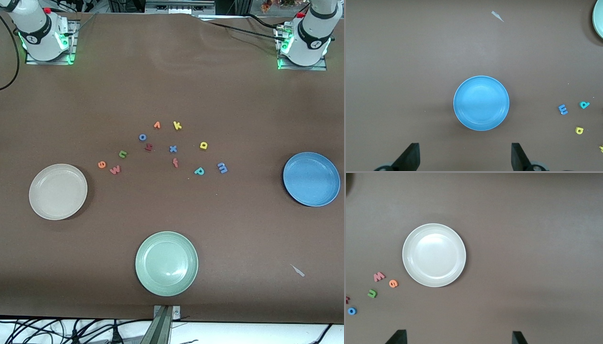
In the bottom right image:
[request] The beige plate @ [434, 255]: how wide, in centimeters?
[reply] roughly 20.1 cm
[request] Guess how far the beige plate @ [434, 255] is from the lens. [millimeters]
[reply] roughly 577 mm
